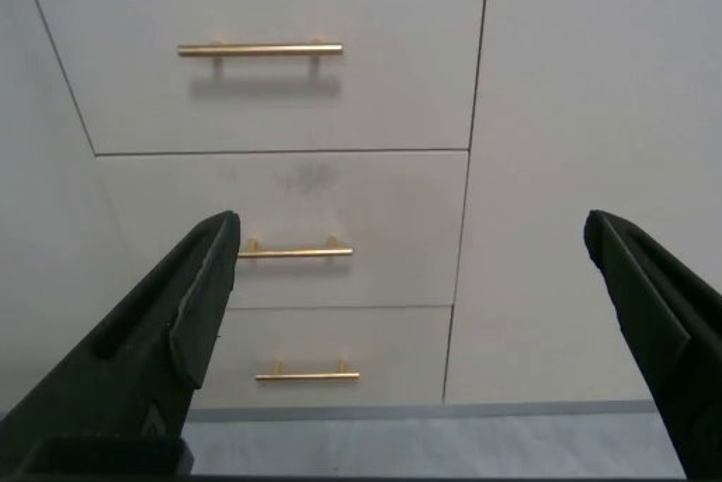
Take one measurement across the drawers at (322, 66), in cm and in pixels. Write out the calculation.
True size ≈ 39.2 cm
Edges: (66, 66), (471, 66)
Size in the image = 471 - 66 = 405 px
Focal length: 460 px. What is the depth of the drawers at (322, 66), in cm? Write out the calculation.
Depth = focal length * true size / size in the image = 460 * 39.2 / 405 = 44.5 cm
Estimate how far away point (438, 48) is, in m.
0.44
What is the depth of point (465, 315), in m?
0.65
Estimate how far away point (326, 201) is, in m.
0.54
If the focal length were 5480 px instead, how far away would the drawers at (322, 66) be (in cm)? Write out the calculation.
Depth = focal length * true size / size in the image = 5480 * 39.2 / 405 = 530.4 cm
